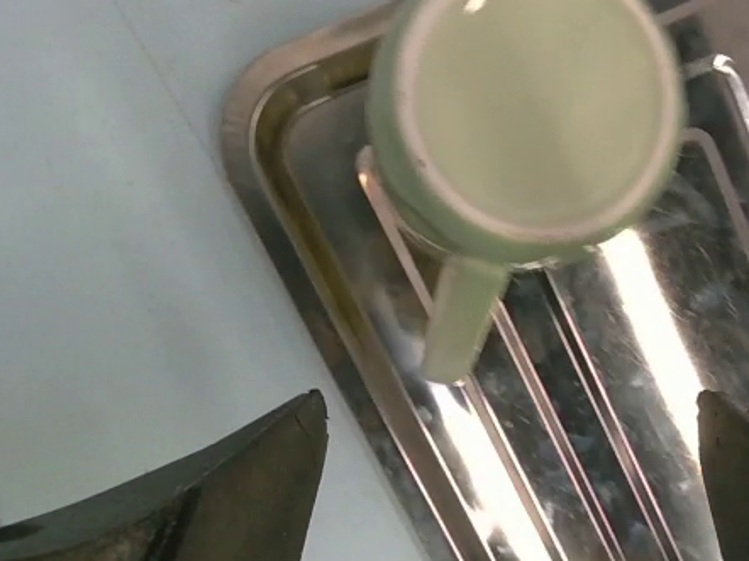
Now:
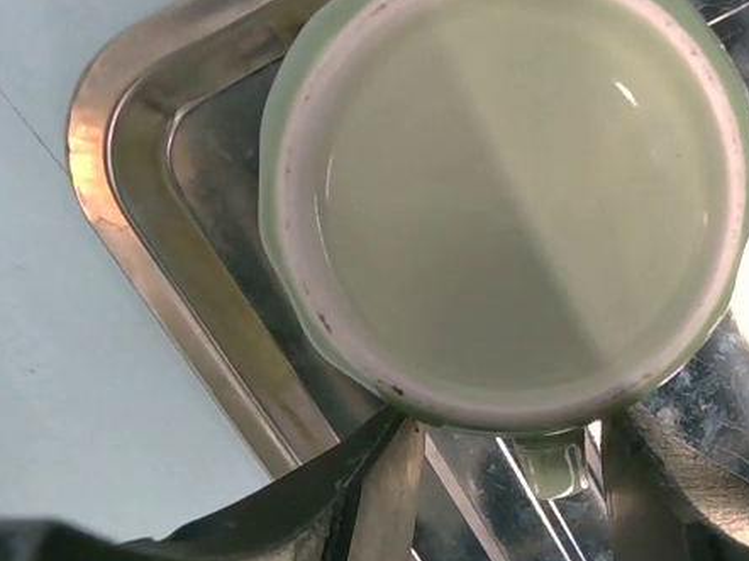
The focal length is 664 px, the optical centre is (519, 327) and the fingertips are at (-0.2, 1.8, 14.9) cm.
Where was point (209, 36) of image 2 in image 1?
[335, 54]
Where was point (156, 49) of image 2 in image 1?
[297, 61]
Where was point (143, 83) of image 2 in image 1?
[284, 83]
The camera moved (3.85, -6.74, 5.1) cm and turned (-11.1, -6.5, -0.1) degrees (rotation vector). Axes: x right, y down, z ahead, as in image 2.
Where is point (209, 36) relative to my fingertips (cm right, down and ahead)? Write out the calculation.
Match in image 1: (335, 54)
Lens distortion: small
With the camera's turn undone = (335, 54) rotated by (11.1, 6.5, 0.1) degrees = (400, -102)
Parallax in x = 400 - 209 = 191 px
Pixels from centre = 400 - 519 = -119 px
Depth = (focal length · move right - pixels from centre · move ahead) / parallax = (664 · 3.85 - (-119) · 5.1) / 191 = (2556.4 - (-606.9)) / 191 = 3163.3 / 191 = 16.6 cm
Right of the camera ≈ -7.9 cm
Down from the camera ≈ -7.4 cm
Offset = (right, down, depth) - fingertips = (-7.9, -7.4, 16.6) - (-0.2, 1.8, 14.9) = (-7.7, -9.2, 1.7) cm
Would closing now pinch that exact spot? no
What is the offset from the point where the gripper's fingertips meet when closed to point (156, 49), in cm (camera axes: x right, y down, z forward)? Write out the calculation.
Match in image 1: (297, 61)
Lens distortion: small
With the camera's turn undone = (297, 61) rotated by (11.1, 6.5, 0.1) degrees = (361, -91)
Parallax in x = 361 - 156 = 205 px
Pixels from centre = 361 - 519 = -158 px
Depth = (focal length · move right - pixels from centre · move ahead) / parallax = (664 · 3.85 - (-158) · 5.1) / 205 = (2556.4 - (-805.8)) / 205 = 3362.2 / 205 = 16.4 cm
Right of the camera = (x - centre x) · depth / focal length = (156 - 519) · 16.4 / 664 = -9.0 cm
Down from the camera = (y - centre y) · depth / focal length = (49 - 327) · 16.4 / 664 = -6.9 cm
Offset = (right, down, depth) - fingertips = (-9.0, -6.9, 16.4) - (-0.2, 1.8, 14.9) = (-8.8, -8.7, 1.5) cm
Would closing now pinch that exact spot? no
